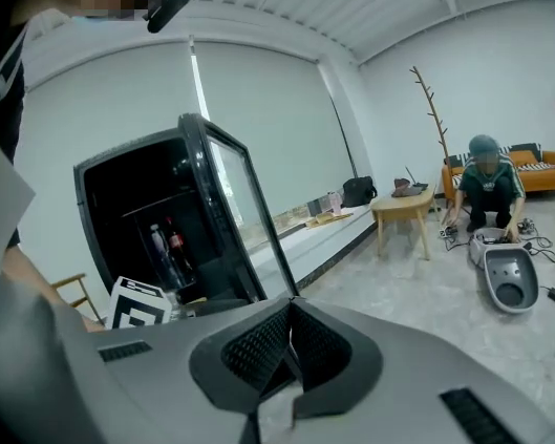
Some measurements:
depth from camera for point (167,280)
Round it.
24 in
Which has the larger depth value, the soda bottle at (174,248) or point (414,133)?
Point (414,133)
For this image, is the camera closer to point (217,241) or not, when compared with point (232,112)? Return a boolean.
True
Please tell me whether point (322,293) or point (372,246) is farther from the camera.
Point (372,246)
